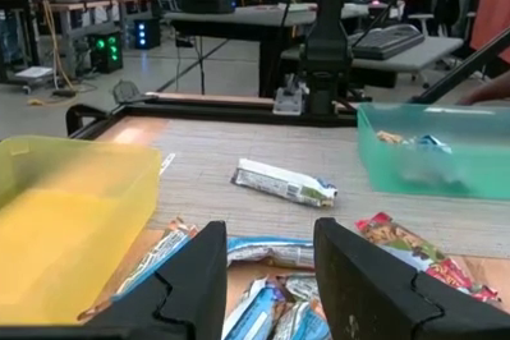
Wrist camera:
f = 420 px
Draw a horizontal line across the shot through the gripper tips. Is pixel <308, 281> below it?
Yes.
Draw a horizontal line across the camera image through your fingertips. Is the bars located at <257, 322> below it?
Yes.
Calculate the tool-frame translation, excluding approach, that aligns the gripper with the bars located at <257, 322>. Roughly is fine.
0.01 m right, then 0.15 m down.
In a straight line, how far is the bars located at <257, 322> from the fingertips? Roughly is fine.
About 0.20 m.
